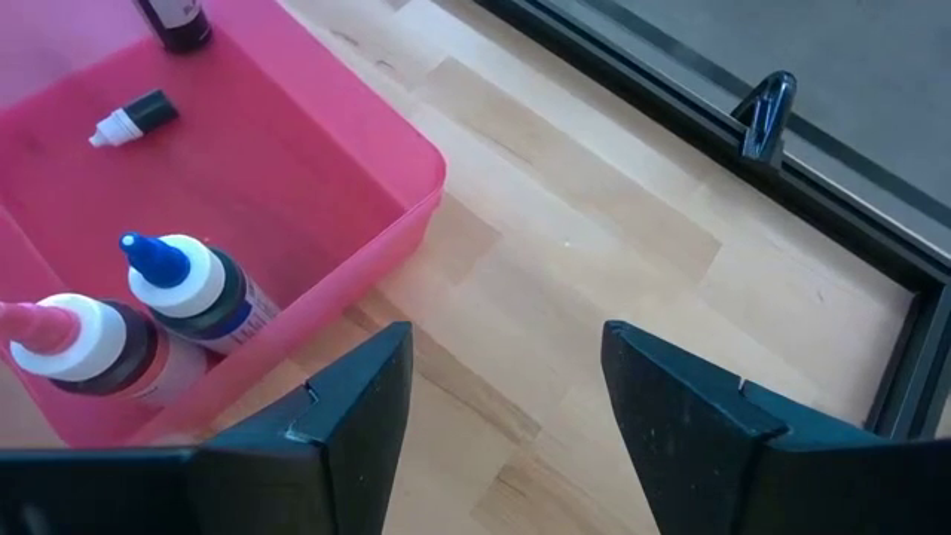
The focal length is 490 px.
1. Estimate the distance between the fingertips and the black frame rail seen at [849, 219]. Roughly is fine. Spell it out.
three hundred four millimetres
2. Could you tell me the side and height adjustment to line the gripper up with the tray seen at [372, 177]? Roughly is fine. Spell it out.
seventy-three millimetres to the left, one millimetre up
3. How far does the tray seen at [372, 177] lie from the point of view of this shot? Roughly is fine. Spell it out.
two hundred ninety-nine millimetres
